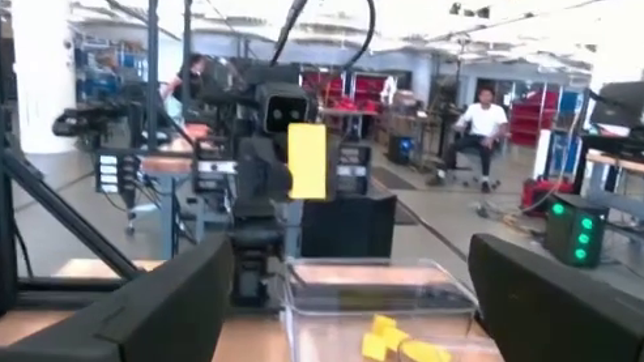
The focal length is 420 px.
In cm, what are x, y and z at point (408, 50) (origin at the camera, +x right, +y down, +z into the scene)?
(105.4, -159.9, 516.0)

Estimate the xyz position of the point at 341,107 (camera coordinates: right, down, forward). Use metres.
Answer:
(0.250, -0.939, 5.419)

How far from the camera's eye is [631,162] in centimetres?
306.7

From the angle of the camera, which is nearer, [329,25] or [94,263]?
[94,263]

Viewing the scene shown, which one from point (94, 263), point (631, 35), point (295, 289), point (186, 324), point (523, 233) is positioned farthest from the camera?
point (631, 35)

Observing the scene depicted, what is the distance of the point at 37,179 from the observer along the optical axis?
1.864ft

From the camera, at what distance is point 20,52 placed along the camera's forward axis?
450.3cm

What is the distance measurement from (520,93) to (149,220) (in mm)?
4384

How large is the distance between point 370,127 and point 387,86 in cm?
55.7

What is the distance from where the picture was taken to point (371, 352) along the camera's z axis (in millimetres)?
548

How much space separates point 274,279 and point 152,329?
61.9cm

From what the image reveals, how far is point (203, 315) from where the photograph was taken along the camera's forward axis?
8.3cm

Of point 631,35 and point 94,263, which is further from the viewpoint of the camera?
point 631,35

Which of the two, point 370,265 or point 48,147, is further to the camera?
point 48,147

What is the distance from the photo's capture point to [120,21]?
4.639 meters

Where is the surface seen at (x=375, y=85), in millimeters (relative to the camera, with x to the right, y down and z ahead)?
(673, -1202, 5319)

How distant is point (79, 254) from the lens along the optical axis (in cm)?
253.0

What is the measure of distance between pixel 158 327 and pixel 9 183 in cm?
65.4

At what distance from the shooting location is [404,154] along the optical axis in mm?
5496

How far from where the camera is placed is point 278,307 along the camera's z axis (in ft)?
2.061

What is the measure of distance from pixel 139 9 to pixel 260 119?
16.082 feet

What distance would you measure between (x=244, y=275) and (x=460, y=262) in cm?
260.5

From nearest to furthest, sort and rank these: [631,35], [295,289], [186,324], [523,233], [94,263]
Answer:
[186,324] < [295,289] < [94,263] < [523,233] < [631,35]
